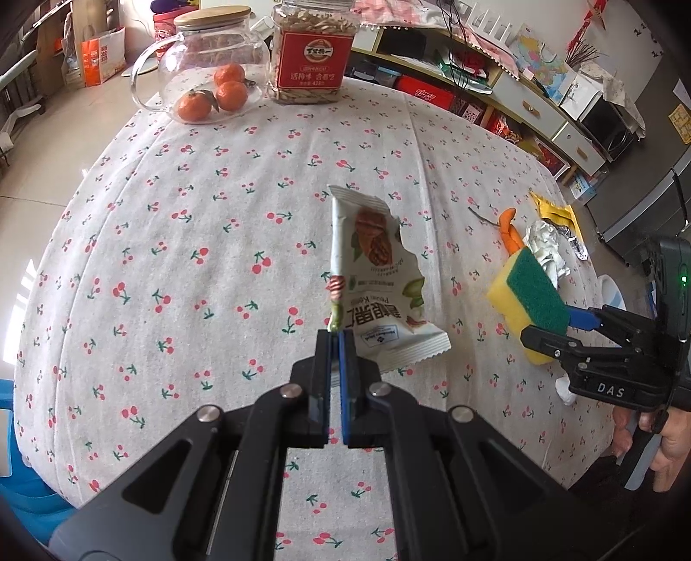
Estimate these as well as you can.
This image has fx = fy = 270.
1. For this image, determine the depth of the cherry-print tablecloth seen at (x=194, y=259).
Roughly 7 in.
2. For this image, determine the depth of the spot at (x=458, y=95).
Roughly 38 in.
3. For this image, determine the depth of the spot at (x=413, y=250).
Roughly 8 in.
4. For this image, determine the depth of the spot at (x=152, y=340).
Roughly 5 in.
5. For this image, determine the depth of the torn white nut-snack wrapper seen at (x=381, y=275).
Roughly 6 in.
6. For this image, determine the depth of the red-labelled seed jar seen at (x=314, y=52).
Roughly 9 in.
